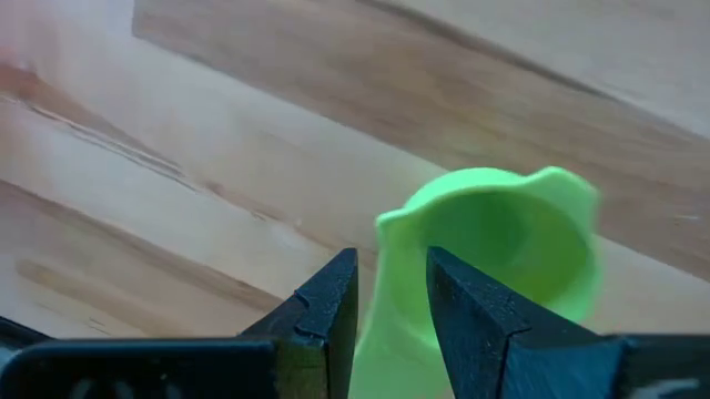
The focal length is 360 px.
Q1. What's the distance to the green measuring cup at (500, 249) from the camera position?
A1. 13.1 cm or so.

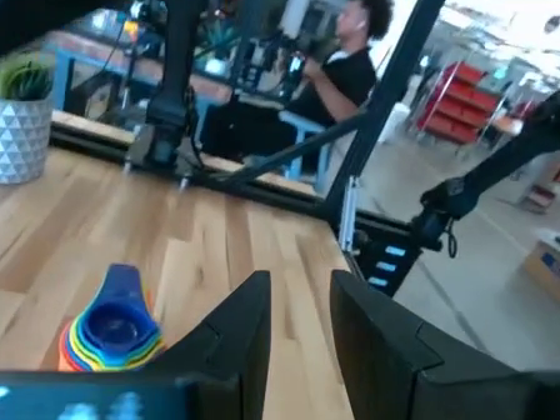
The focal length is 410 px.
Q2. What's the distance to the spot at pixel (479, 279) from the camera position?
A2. 304.2 cm or so.

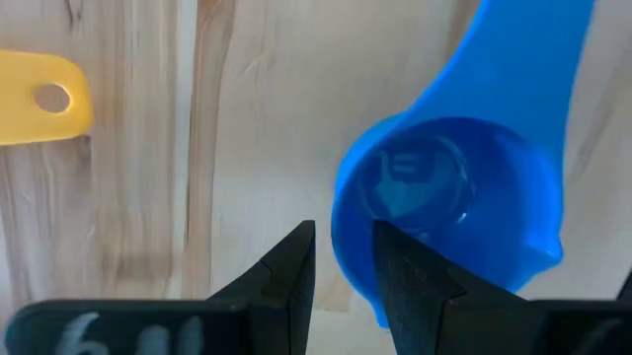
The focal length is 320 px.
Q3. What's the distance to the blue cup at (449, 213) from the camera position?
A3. 14.7 cm or so.

